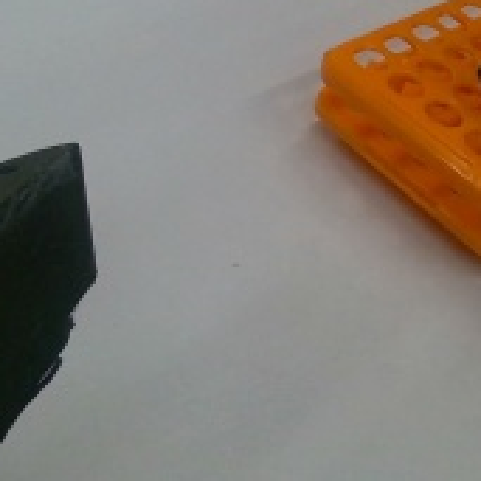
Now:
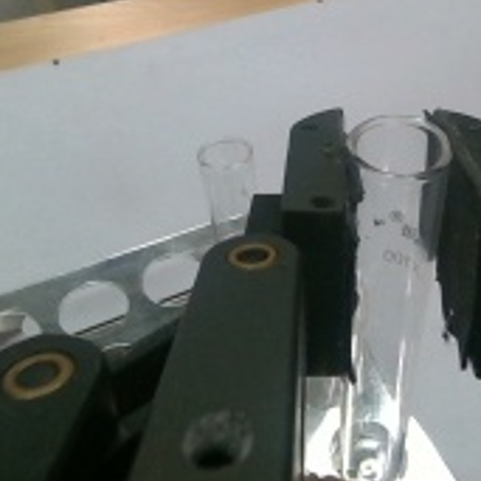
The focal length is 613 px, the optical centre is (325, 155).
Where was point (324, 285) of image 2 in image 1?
on the gripper
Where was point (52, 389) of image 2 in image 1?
on the gripper
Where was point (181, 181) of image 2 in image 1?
out of view
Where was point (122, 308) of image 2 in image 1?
out of view
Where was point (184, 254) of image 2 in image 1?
out of view
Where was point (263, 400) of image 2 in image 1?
on the gripper
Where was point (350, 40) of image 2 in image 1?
out of view
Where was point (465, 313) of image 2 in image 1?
on the gripper
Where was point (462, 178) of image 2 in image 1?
on the gripper
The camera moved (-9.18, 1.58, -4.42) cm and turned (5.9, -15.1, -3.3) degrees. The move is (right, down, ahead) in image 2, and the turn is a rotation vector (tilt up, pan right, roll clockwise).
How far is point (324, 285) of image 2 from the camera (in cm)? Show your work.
Same point in image 1: it moves with the camera, so can't triangulate
Depth by eye ≈ 8.3 cm
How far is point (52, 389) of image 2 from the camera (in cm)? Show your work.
Same point in image 1: it moves with the camera, so can't triangulate
Depth by eye ≈ 5.7 cm
